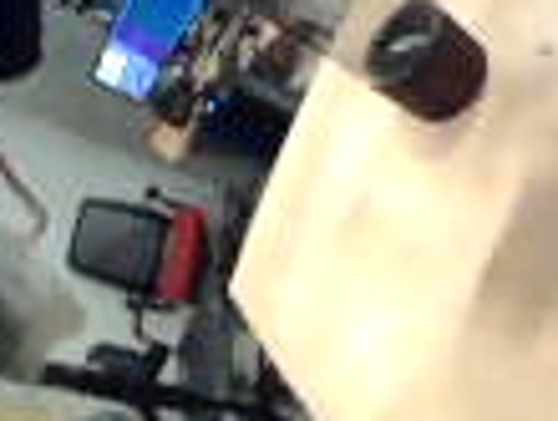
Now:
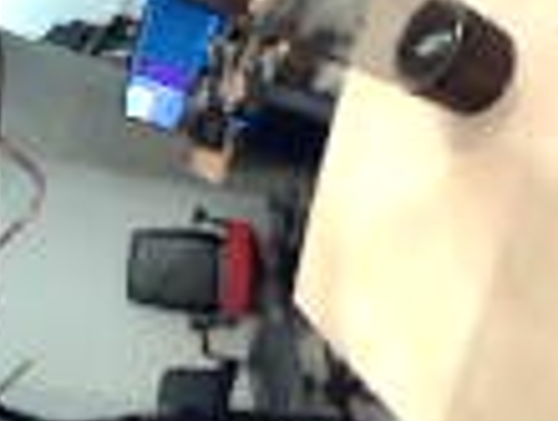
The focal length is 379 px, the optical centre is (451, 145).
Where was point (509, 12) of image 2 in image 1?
[487, 25]
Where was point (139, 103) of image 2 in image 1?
[111, 68]
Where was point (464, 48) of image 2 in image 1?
[435, 51]
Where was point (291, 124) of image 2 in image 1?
[260, 114]
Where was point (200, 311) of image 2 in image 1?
[137, 291]
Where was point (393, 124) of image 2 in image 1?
[354, 125]
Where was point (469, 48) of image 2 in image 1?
[440, 52]
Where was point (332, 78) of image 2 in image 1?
[304, 76]
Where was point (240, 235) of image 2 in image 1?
[188, 220]
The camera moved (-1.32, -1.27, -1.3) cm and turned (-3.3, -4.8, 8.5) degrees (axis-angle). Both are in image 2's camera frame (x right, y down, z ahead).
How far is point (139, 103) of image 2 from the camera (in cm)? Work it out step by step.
Match in image 1: (111, 68)
Lens distortion: too large to triangulate
Depth ~ 157.0 cm
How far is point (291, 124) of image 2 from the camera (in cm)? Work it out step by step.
Match in image 1: (260, 114)
Lens distortion: too large to triangulate
Depth ~ 231.0 cm
